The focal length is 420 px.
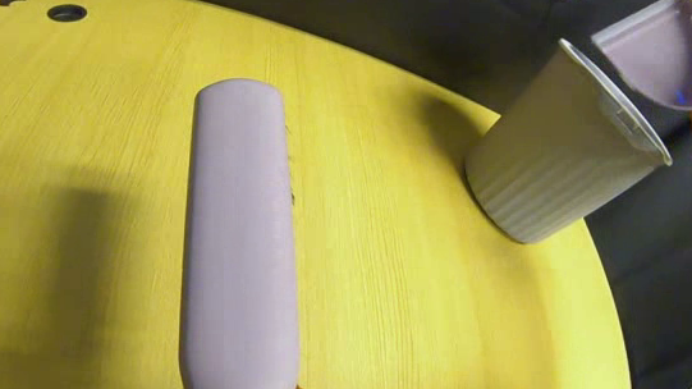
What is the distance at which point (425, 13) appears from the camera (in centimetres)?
58.0

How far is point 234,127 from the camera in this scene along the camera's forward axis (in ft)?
0.44

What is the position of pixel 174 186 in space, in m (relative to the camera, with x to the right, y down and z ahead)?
(-0.143, -0.009, 0.321)

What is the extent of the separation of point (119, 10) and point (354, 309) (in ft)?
1.67

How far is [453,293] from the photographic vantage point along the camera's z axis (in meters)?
0.42

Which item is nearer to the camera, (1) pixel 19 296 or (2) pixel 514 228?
(1) pixel 19 296

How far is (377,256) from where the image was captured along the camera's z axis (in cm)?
39.4

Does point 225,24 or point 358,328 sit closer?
point 358,328

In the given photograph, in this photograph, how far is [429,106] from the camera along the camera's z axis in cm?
66.2

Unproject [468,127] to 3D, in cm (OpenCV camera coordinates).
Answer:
(22.1, -13.2, 69.4)

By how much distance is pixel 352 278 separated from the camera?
14.23 inches

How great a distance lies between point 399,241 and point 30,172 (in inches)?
14.09

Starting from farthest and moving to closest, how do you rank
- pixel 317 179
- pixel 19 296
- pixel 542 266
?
pixel 542 266, pixel 317 179, pixel 19 296

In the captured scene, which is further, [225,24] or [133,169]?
[225,24]

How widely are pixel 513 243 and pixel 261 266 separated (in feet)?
1.66

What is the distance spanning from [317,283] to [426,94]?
478 mm

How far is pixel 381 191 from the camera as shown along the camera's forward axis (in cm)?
45.8

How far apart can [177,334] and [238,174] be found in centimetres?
18.6

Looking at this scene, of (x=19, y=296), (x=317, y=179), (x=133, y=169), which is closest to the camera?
(x=19, y=296)

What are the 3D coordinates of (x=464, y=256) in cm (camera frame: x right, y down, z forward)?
(14.3, 8.0, 46.5)

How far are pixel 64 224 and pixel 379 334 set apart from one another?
278 mm

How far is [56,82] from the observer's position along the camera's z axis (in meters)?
0.32

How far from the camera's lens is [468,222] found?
0.51 metres
